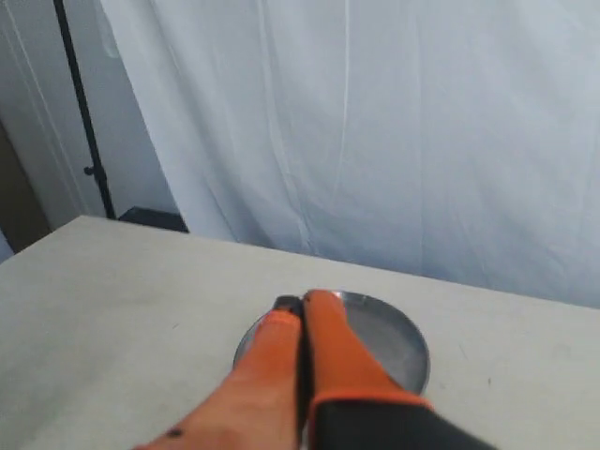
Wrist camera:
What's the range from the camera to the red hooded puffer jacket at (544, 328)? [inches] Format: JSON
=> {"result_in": null}
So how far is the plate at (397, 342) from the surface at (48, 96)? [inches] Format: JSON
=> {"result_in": 54.2}
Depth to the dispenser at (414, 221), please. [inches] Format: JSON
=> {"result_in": null}
